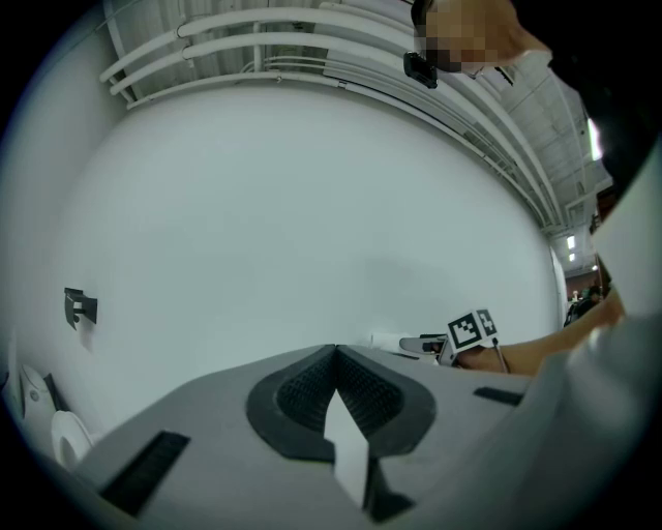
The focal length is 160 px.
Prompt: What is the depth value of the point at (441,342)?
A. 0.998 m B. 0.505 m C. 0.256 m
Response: C

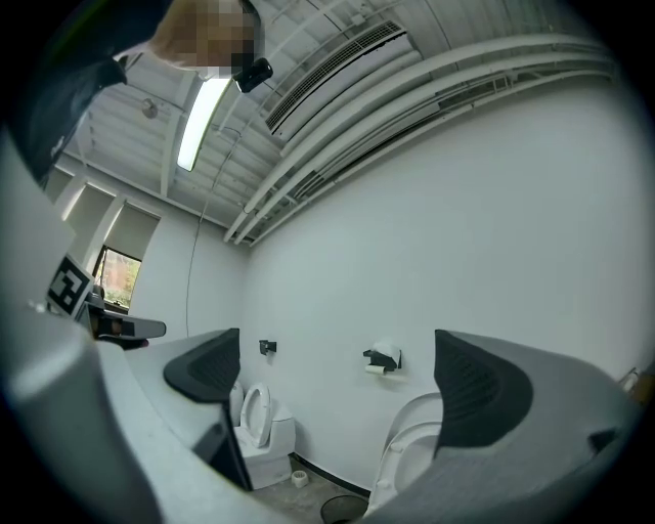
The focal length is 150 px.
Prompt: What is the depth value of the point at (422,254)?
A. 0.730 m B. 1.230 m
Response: A

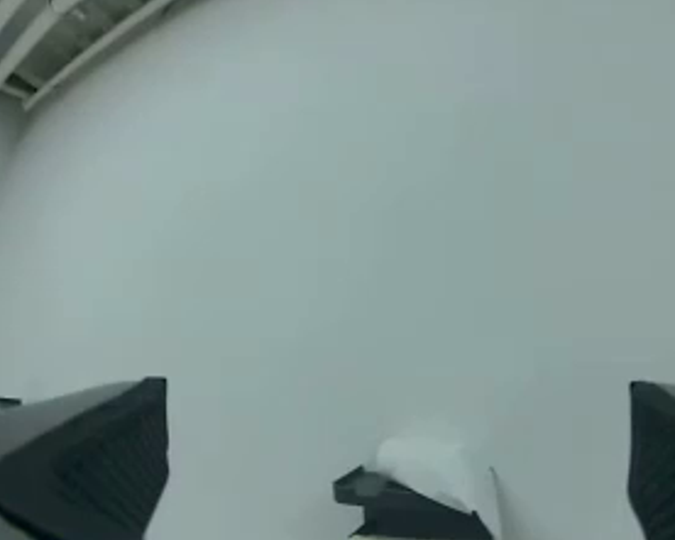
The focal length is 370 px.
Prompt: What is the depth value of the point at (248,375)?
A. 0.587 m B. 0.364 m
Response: A

